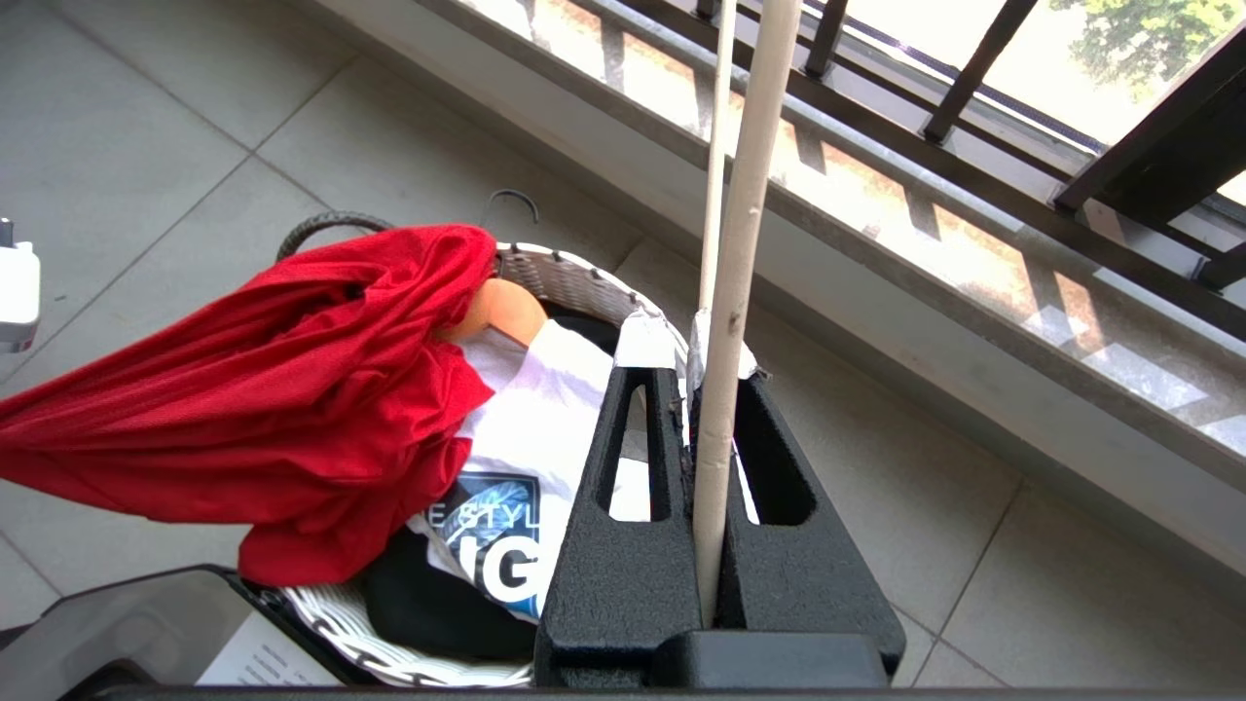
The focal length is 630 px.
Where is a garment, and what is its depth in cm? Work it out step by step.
Position in the image: (270, 420)
Edge pixels: (218, 301), (354, 572)
Size in the image = √((354 - 218)² + (572 - 301)²) = 303 px
Actual size ≈ 21.5 cm
Distance = focal length · actual size / size in the image = 630 · 21.5 / 303 = 44.7 cm
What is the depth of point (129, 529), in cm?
81.2
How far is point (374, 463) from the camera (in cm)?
42.3
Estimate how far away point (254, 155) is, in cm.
100.1
